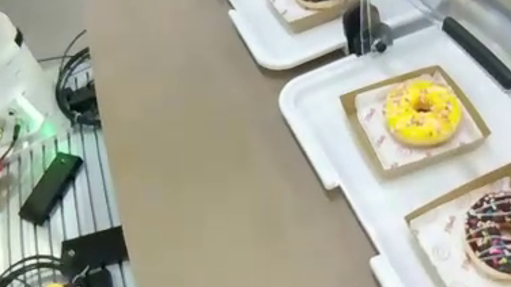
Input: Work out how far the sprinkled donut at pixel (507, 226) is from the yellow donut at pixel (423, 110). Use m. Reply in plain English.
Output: The straight-line distance between the sprinkled donut at pixel (507, 226) and the yellow donut at pixel (423, 110) is 0.197 m.
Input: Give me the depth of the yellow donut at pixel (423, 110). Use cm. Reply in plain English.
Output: The camera is separated from the yellow donut at pixel (423, 110) by 58.5 cm.
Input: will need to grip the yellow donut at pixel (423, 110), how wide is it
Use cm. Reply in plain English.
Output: The breadth of the yellow donut at pixel (423, 110) is about 9.0 cm.
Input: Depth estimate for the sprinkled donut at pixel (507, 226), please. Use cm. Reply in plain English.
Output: Looking through the camera, the sprinkled donut at pixel (507, 226) is about 44.4 cm away.
